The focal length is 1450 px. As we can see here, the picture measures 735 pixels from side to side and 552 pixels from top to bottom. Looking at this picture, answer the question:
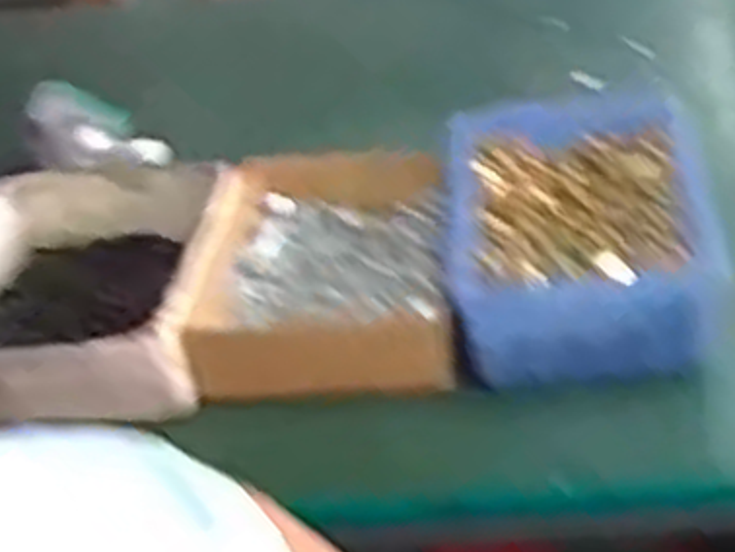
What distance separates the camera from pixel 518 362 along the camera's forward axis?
0.709 meters

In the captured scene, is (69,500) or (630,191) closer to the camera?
(69,500)

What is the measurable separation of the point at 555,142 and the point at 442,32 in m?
0.316

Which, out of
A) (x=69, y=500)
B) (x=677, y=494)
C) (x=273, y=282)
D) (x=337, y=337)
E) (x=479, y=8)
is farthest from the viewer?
(x=479, y=8)

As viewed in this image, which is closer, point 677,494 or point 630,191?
point 677,494

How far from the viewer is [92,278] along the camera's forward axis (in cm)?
86.0

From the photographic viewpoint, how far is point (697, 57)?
117.0cm

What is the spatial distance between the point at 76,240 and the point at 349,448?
0.244 metres

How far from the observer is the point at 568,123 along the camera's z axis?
2.871 ft

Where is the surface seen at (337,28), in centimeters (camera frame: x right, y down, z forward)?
(-2.3, -19.3, 114.3)

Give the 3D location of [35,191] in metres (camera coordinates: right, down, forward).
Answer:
(-0.194, -0.049, 0.872)

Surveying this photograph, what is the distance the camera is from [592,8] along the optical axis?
114.3 centimetres

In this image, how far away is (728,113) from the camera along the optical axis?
1196 millimetres

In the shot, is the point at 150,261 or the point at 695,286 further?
the point at 150,261

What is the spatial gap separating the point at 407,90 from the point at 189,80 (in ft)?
0.562

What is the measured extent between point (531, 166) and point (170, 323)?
0.780 feet

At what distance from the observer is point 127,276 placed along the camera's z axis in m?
0.858

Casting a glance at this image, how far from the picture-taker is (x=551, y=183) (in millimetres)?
828

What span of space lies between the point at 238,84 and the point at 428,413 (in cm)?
51.0

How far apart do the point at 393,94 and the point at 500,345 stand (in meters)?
0.491

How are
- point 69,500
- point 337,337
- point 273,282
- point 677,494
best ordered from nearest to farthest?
point 69,500 → point 677,494 → point 337,337 → point 273,282

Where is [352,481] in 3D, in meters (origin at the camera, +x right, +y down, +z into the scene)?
(-0.007, 0.101, 0.712)

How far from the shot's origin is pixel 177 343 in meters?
0.728
